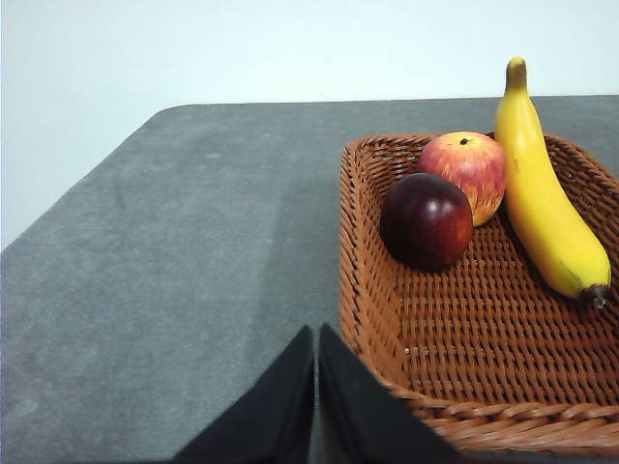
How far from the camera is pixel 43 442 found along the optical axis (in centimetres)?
22.1

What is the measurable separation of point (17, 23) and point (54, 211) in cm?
42.5

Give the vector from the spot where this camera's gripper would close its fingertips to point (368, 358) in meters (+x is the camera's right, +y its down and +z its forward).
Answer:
(0.021, 0.023, 0.063)

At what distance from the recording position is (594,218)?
1.036ft

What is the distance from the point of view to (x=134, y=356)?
0.877 ft

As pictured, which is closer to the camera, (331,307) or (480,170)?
(331,307)

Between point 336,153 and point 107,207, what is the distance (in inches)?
10.09

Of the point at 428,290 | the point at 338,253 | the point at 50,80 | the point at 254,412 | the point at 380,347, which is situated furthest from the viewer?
the point at 50,80

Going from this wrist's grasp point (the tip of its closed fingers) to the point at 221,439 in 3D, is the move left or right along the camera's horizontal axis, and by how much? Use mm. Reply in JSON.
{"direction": "left", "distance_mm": 16}

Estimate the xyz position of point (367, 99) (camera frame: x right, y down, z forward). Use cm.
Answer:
(7.9, -21.1, 69.4)

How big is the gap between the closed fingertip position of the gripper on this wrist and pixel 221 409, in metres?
0.14

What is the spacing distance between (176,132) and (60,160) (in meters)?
0.28

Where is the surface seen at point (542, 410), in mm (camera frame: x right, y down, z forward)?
(83, 66, 164)

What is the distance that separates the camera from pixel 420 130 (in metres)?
0.59

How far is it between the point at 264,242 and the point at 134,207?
0.14 meters

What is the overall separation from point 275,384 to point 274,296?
223 millimetres

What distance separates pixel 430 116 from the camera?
634 millimetres

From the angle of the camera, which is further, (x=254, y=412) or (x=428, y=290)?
(x=428, y=290)

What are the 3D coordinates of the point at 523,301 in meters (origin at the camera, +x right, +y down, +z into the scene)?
(0.134, 0.044, 0.286)

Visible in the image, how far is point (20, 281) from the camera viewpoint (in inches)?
12.98

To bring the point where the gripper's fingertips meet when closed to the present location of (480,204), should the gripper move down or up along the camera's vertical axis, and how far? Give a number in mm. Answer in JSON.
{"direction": "up", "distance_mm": 51}

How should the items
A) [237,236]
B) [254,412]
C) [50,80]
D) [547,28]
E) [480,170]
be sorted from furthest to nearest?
[50,80] → [547,28] → [237,236] → [480,170] → [254,412]

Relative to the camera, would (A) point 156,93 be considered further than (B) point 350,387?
Yes

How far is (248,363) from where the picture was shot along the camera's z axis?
0.855 feet

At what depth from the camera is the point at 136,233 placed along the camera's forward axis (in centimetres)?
38.3

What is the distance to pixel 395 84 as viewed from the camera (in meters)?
0.68

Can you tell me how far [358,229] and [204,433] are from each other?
201mm
